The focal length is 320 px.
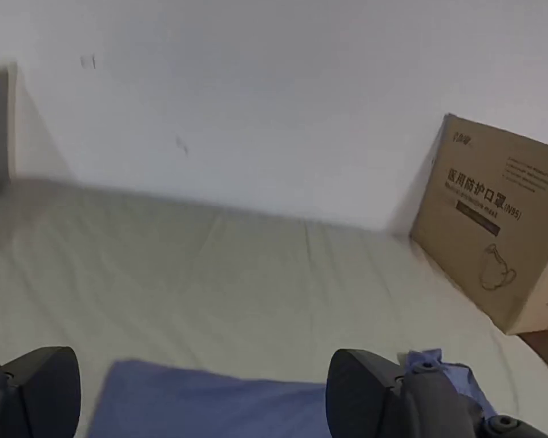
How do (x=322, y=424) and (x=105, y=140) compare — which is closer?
(x=322, y=424)

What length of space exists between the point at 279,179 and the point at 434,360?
734 millimetres

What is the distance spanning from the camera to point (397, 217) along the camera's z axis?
125.1 cm

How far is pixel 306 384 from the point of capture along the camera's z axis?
1.529 feet

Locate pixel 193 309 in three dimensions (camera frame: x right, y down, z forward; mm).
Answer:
(-142, 166, 561)

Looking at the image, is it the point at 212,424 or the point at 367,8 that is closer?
the point at 212,424

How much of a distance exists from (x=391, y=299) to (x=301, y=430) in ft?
1.525

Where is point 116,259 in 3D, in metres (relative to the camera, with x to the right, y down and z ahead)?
(-0.330, 0.089, 0.629)

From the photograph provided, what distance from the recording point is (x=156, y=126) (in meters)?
0.938

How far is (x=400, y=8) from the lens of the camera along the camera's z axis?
916mm

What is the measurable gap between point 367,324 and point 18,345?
64.2cm

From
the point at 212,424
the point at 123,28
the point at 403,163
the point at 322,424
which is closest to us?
the point at 212,424

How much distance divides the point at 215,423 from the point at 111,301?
285mm

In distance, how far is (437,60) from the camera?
1.014 m

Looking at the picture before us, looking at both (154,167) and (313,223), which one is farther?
(313,223)

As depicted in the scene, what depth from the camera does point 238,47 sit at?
0.889 m

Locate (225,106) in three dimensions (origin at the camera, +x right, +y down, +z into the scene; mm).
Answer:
(-141, -349, 957)

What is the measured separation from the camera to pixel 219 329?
0.531 m

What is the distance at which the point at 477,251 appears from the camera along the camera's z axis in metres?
0.918

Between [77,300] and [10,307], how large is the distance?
0.401ft

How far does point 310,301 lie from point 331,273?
15.6 centimetres

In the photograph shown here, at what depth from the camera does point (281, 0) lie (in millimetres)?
849

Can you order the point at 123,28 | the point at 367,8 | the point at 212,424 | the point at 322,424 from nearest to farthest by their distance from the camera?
the point at 212,424, the point at 322,424, the point at 123,28, the point at 367,8
